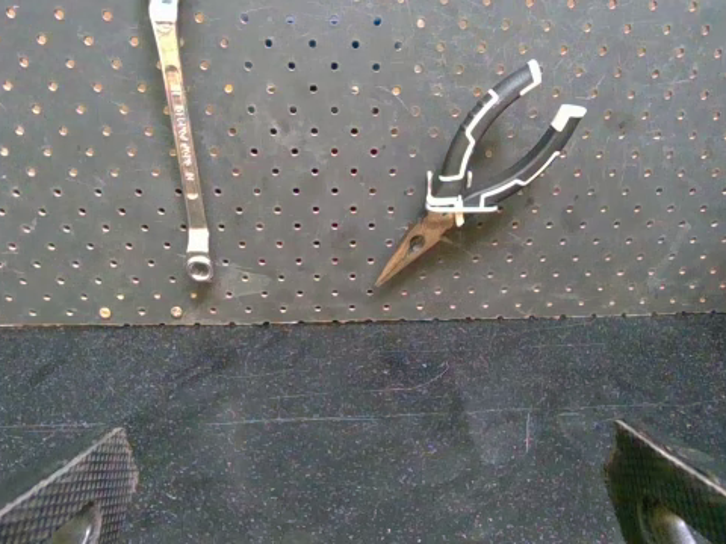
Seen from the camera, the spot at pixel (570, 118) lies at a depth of 28.4 cm.
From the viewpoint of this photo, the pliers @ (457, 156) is 30.0 cm away.
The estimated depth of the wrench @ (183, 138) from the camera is 29.5 cm.
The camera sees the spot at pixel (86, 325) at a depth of 36.4 cm.
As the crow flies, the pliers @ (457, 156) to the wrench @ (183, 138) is 16.7 cm.
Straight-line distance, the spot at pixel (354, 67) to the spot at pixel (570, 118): 13.2 cm.
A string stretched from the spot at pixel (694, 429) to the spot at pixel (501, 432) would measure 12.0 cm.
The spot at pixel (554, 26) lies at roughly 30.0 cm from the camera.
